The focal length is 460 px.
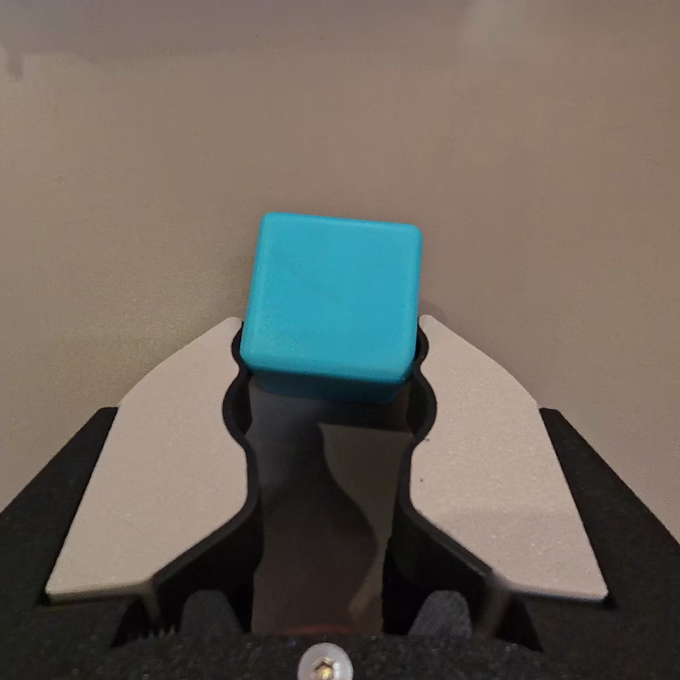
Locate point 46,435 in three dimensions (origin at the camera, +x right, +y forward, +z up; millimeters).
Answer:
(-93, 141, -30)

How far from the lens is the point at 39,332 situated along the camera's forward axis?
5.90 inches

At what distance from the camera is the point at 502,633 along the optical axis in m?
0.064

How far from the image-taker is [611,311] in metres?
0.154

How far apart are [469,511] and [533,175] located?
0.454 feet

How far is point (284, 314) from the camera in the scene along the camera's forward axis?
0.109m

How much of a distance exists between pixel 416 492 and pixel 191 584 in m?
0.036

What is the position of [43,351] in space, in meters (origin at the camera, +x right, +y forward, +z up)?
(-0.097, 0.148, -0.004)

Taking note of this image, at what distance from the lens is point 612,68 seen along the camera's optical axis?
181 millimetres

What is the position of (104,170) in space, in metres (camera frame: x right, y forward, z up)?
(-0.086, 0.167, 0.061)

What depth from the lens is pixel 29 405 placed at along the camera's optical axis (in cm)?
14.3

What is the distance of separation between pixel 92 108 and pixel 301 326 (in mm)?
136

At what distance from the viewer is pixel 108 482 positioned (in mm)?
74

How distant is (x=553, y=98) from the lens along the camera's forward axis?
0.177 metres

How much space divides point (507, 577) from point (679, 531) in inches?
4.33

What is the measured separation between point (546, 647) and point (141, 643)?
0.155 ft

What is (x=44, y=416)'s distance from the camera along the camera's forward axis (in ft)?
0.467
